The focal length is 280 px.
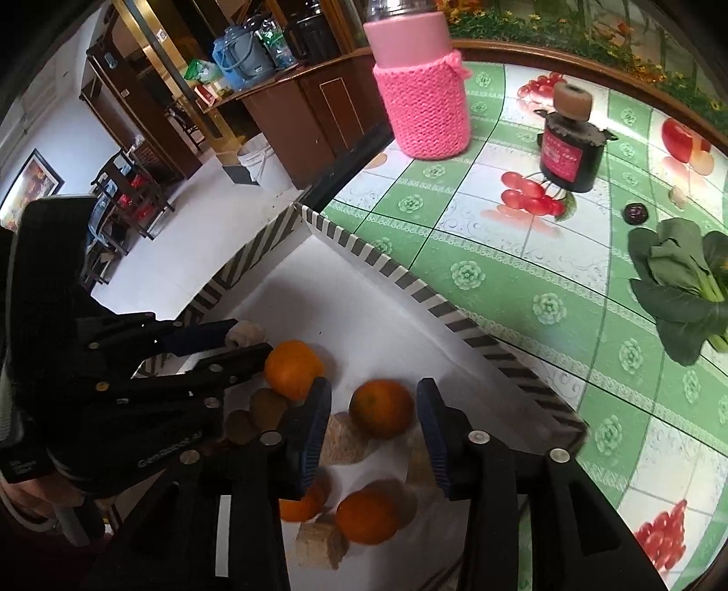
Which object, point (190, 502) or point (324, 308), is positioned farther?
point (324, 308)

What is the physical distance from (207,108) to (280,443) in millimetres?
1870

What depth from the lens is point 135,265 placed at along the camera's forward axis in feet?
6.677

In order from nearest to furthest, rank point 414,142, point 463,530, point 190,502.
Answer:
point 190,502 → point 463,530 → point 414,142

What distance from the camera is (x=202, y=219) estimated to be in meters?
1.870

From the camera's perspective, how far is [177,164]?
2.360 meters

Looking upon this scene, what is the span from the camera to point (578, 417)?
89 millimetres

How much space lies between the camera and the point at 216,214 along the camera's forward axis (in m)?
1.818

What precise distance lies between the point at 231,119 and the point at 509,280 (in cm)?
192.7

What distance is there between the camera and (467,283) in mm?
172

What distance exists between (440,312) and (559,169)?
176 millimetres

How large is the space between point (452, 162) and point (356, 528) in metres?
0.288

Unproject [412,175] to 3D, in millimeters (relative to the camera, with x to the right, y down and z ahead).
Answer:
(38, -129, 237)

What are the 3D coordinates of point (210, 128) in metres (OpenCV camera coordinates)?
(-1.114, -1.282, 1.394)

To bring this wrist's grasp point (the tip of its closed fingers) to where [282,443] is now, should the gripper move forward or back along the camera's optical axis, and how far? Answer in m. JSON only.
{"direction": "back", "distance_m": 0.056}

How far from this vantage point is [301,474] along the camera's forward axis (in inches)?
2.59

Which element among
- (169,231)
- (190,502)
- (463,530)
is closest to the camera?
(190,502)

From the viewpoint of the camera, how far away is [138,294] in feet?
5.775

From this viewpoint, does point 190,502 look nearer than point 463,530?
Yes

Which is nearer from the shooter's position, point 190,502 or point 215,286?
point 190,502

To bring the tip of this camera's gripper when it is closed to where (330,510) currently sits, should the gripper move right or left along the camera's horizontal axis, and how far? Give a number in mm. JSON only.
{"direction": "left", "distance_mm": 24}

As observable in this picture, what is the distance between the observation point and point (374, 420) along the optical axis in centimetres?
12.1

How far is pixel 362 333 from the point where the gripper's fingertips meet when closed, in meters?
0.047

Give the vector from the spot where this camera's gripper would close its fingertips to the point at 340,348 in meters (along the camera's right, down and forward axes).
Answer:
(-0.020, -0.015, 0.040)

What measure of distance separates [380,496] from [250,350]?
10.6 centimetres

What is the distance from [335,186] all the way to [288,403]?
0.198 meters

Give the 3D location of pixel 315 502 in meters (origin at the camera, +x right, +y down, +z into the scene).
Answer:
(-0.029, 0.097, 0.118)
